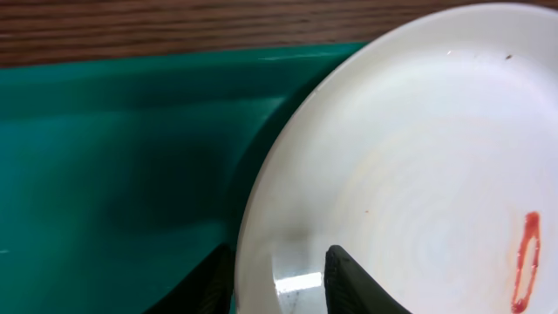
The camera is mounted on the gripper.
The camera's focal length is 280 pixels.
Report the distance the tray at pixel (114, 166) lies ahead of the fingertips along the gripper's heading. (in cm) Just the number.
3.1
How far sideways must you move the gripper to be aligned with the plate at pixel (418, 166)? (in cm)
right: 6.0
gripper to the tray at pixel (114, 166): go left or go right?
left
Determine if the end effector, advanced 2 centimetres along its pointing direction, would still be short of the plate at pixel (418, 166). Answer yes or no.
Yes
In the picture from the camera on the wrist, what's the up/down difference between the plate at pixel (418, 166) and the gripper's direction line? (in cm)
up: 1.5
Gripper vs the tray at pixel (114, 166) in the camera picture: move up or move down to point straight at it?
up
